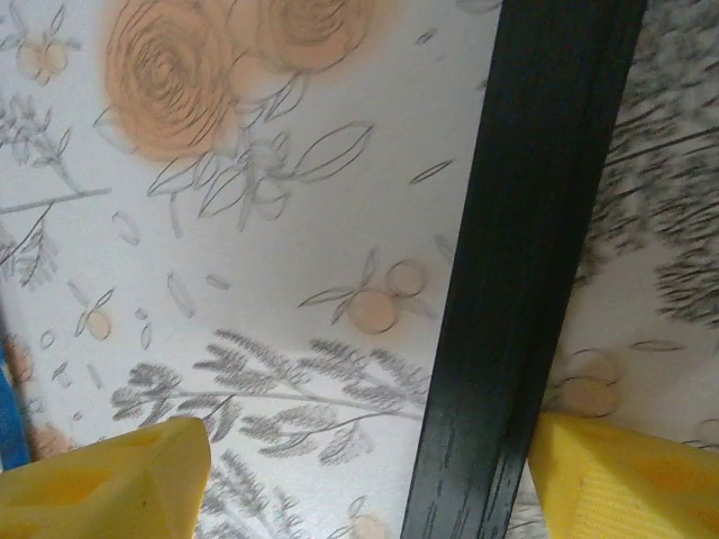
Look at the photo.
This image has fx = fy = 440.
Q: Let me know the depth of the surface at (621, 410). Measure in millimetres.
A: Roughly 86 mm.
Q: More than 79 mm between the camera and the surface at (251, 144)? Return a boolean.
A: True
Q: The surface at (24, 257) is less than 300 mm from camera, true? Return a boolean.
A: True
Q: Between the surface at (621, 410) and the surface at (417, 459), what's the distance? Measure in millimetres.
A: Roughly 45 mm.
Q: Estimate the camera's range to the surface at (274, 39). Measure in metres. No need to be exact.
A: Roughly 0.10 m.
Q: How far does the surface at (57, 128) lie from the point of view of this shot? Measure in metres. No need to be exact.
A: Roughly 0.12 m.
